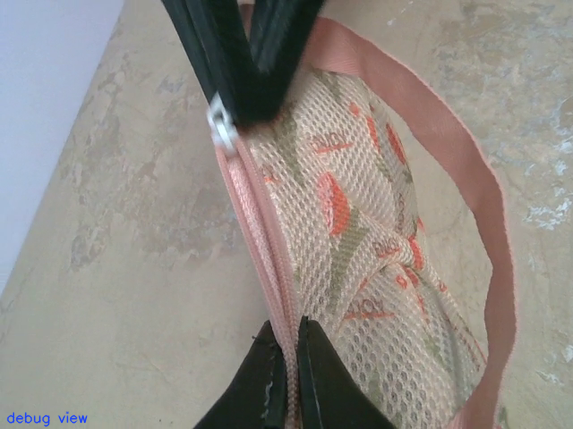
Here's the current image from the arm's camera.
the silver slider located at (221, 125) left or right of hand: Left
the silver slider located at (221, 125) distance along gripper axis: 3 cm
